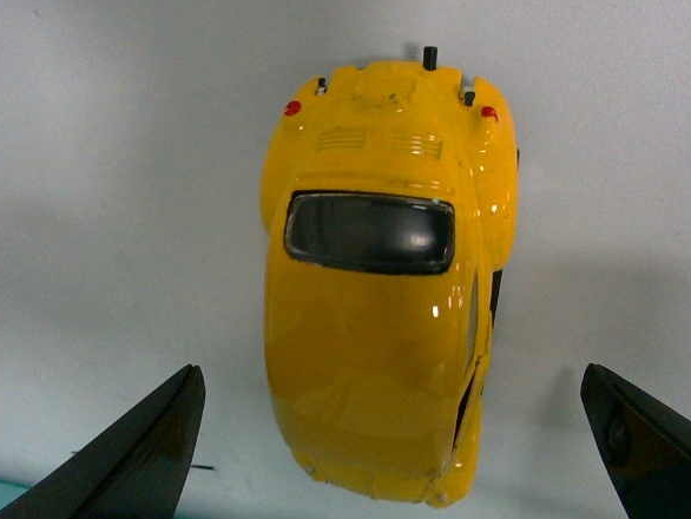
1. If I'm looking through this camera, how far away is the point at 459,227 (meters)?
0.069
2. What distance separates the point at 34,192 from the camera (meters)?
0.133
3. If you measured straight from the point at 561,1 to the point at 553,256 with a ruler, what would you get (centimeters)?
5.0
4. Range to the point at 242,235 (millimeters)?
122
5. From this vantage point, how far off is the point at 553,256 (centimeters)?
10.5
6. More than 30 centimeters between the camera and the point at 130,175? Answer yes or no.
no
